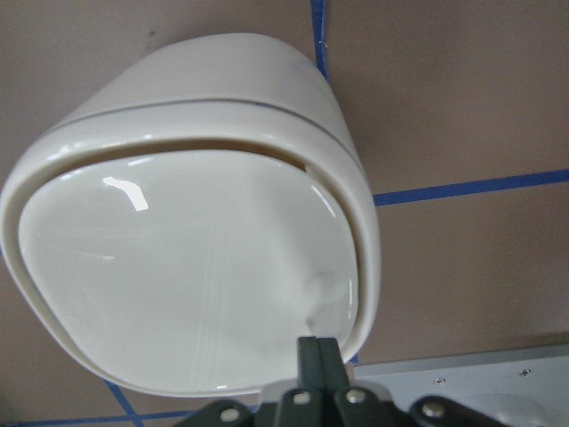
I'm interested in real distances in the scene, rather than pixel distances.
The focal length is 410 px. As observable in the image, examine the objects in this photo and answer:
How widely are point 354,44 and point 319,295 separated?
0.148 meters

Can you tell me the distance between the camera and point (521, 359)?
0.380 metres

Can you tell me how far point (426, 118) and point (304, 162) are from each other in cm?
16.0

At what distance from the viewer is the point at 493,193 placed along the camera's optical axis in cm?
28.4

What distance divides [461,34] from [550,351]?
314mm

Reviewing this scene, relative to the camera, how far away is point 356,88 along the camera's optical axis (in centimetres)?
24.1

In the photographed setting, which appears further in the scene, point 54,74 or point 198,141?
point 54,74

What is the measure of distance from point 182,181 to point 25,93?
0.610ft

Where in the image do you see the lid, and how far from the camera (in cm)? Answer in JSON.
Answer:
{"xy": [186, 267], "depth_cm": 13.8}

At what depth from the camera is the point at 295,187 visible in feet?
0.395

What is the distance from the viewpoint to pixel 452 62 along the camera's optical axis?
23.3cm

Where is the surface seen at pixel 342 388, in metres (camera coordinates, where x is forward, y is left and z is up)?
(0.120, -0.015, -0.052)

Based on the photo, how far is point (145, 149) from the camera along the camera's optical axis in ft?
0.380

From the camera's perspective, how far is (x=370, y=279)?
0.148 m

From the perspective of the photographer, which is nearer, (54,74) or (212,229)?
(212,229)

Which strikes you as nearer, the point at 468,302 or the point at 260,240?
the point at 260,240

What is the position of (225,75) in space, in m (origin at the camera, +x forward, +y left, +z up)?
(0.149, 0.023, 0.049)

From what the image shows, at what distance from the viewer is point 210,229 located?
12.9 cm
